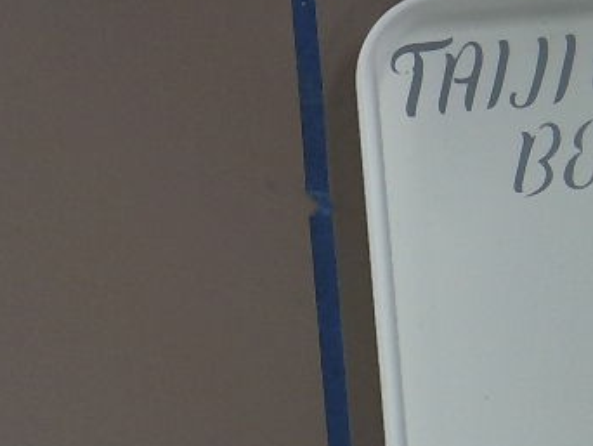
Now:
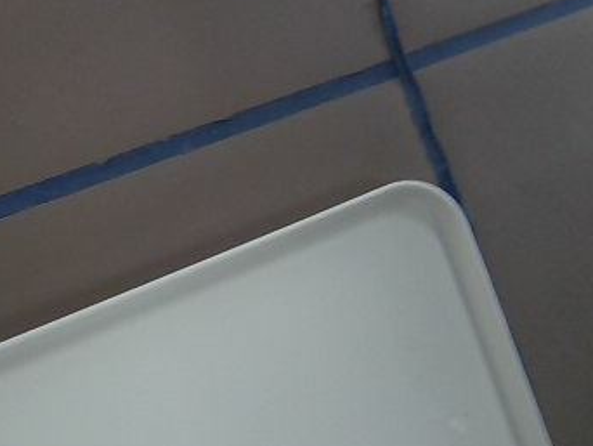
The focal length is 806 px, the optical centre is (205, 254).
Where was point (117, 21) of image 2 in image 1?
out of view
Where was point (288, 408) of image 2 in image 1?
out of view
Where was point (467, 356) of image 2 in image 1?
out of view
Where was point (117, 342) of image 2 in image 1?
out of view
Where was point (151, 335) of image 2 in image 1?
out of view
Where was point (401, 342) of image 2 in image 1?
out of view
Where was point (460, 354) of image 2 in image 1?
out of view
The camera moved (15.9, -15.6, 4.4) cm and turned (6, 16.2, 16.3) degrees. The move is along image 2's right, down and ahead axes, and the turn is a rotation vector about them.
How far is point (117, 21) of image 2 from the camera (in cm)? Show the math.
In image 1: out of view, so can't triangulate
Depth ≈ 37.9 cm
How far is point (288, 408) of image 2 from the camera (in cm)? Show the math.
In image 1: out of view, so can't triangulate
Depth ≈ 37.8 cm
